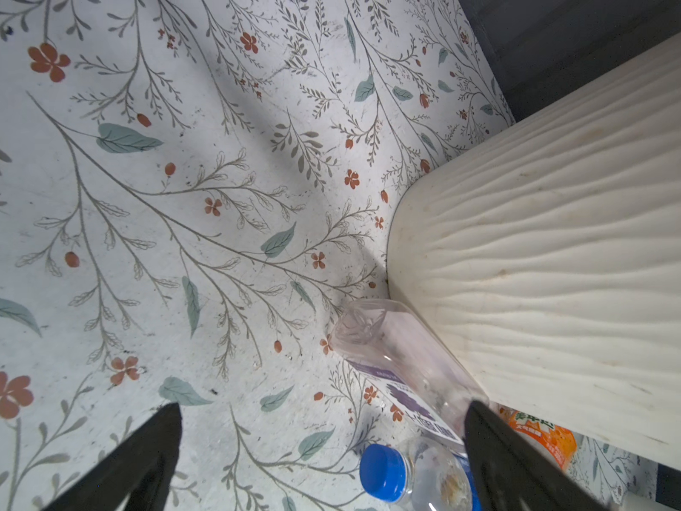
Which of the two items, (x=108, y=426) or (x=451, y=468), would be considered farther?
(x=451, y=468)

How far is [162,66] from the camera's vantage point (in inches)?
7.11

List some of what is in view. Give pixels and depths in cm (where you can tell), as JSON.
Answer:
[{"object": "ribbed bin", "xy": [576, 265], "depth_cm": 14.9}, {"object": "floral mat", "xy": [90, 222], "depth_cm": 15.0}, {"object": "blue-capped bottle", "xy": [412, 478]}, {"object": "purple-labelled clear bottle", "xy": [399, 362]}]

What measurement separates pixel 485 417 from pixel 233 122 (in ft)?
0.70

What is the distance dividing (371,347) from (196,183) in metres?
0.15

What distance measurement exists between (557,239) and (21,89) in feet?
0.95

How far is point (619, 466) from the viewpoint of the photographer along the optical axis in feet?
1.69

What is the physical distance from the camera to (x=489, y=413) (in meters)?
0.09

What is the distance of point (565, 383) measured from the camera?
167 mm

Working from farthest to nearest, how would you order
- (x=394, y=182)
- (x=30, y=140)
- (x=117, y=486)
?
(x=394, y=182) > (x=30, y=140) > (x=117, y=486)

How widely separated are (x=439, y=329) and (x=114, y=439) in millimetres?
217

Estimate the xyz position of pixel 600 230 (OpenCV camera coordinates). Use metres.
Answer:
(0.120, -0.011, 0.141)

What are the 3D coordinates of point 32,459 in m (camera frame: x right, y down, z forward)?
(-0.148, 0.091, 0.127)

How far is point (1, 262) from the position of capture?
12.8 cm

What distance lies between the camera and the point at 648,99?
0.14 metres

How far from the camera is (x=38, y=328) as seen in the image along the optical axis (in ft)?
0.44

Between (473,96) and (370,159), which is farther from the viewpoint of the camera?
(473,96)

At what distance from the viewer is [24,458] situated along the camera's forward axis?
0.412 feet
